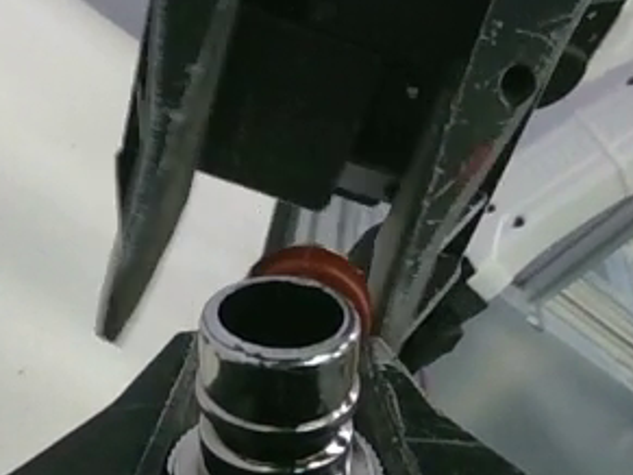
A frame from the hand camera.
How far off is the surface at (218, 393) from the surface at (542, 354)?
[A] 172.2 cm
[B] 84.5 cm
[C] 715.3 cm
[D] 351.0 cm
B
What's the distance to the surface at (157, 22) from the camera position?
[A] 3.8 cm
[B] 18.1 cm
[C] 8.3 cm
B
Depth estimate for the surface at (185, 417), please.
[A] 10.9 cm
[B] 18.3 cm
A
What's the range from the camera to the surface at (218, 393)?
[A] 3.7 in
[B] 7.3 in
A
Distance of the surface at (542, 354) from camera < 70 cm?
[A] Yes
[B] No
B
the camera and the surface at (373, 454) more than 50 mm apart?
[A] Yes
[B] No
A
